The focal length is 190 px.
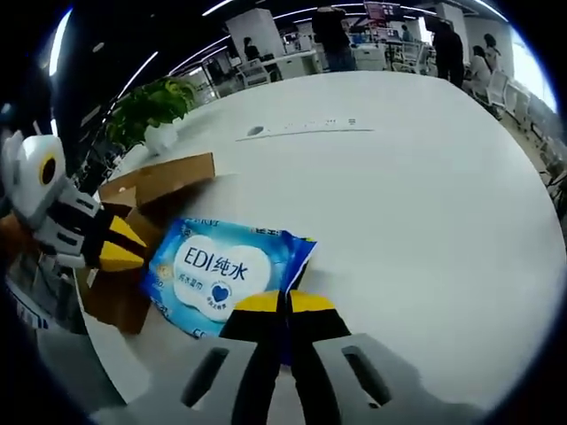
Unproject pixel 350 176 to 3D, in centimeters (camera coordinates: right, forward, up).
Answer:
(8.4, 22.3, 4.1)

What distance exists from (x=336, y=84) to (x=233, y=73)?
18.479ft

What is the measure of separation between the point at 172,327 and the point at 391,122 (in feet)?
1.52

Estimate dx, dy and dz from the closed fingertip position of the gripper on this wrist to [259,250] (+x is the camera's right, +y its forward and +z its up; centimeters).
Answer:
(-3.2, 2.5, 2.1)

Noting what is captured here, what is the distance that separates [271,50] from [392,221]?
5702mm

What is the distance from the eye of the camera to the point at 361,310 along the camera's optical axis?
12.6 centimetres

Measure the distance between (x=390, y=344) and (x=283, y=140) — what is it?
0.34 meters

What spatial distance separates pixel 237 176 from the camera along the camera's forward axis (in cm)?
29.6

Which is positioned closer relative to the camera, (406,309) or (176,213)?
(406,309)

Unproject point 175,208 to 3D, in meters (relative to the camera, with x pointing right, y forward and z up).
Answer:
(-0.196, 0.298, 0.002)

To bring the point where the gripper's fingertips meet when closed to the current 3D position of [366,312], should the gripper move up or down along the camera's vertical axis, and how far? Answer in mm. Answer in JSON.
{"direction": "down", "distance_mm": 28}

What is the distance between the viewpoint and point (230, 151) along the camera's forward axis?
1.211 feet

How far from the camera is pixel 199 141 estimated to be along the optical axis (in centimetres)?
49.7

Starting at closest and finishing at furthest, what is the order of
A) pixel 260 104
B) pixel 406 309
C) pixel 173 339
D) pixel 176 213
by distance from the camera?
pixel 406 309
pixel 173 339
pixel 176 213
pixel 260 104

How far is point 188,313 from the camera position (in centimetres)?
13.2

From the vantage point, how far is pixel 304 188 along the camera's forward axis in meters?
0.23

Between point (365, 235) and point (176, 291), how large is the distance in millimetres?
191

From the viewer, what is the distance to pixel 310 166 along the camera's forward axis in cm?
25.8

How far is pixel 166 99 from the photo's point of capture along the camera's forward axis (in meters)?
0.45

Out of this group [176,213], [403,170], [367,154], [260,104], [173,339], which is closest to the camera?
[173,339]

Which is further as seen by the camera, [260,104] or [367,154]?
[260,104]

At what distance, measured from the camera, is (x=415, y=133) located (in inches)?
9.61

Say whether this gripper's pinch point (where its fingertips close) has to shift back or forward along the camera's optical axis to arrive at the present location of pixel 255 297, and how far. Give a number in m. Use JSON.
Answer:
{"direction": "back", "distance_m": 0.032}

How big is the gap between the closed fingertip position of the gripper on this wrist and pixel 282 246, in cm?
3.5

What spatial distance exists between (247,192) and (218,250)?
4.59 inches

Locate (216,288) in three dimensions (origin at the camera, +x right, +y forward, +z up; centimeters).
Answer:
(-5.6, 13.9, -6.6)

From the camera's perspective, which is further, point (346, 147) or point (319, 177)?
point (346, 147)
